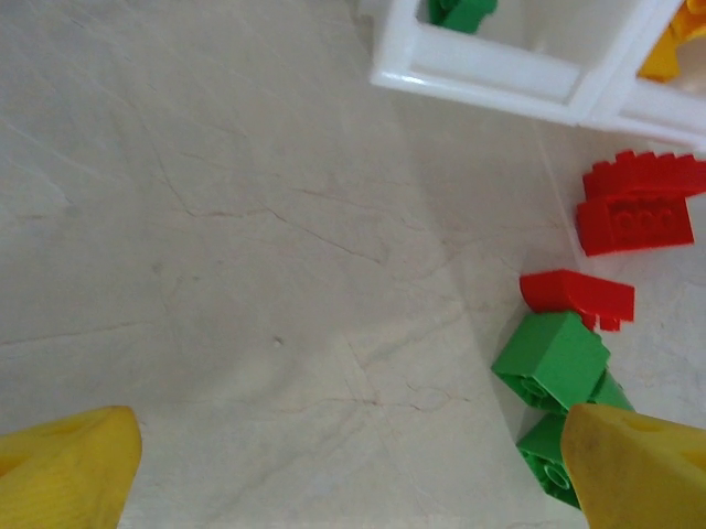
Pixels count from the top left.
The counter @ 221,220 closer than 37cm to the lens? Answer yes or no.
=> Yes
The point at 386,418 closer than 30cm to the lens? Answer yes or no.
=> Yes
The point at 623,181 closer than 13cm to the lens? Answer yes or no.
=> No
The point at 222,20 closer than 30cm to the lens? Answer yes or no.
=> Yes
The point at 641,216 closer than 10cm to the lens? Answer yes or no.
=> No
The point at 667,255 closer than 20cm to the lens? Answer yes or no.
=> No
